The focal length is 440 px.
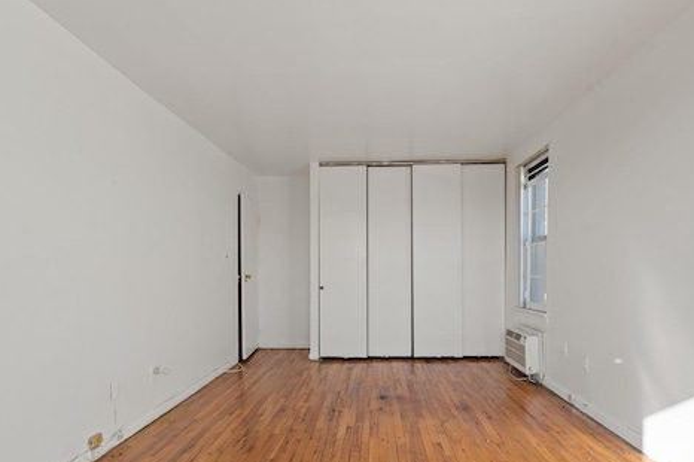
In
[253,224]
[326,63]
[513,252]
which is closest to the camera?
[326,63]

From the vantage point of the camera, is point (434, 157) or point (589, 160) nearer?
point (589, 160)

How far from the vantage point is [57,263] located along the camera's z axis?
8.13 feet

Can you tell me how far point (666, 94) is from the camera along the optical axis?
259 centimetres

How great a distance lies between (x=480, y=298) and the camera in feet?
18.4

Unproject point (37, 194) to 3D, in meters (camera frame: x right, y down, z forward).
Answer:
(-1.62, -0.18, 2.38)

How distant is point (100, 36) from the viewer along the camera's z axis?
274cm

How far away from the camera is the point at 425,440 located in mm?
2907

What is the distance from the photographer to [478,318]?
18.4ft

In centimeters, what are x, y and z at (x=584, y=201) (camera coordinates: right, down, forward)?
(192, -22, 355)

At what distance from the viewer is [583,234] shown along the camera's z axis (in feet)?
11.7

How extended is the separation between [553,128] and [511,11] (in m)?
2.11

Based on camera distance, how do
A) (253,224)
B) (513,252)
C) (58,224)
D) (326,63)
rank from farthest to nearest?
(253,224) > (513,252) > (326,63) > (58,224)

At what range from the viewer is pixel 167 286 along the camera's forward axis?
379 cm

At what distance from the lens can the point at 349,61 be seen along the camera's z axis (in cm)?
302

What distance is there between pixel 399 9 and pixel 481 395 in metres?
3.24

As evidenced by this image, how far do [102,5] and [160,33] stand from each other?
0.33 metres

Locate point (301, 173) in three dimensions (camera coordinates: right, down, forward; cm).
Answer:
(-65, -81, 648)

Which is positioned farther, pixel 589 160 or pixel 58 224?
pixel 589 160

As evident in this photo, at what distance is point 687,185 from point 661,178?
221 mm

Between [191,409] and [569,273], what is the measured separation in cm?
346

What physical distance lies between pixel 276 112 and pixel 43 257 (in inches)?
87.4

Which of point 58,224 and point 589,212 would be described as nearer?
point 58,224
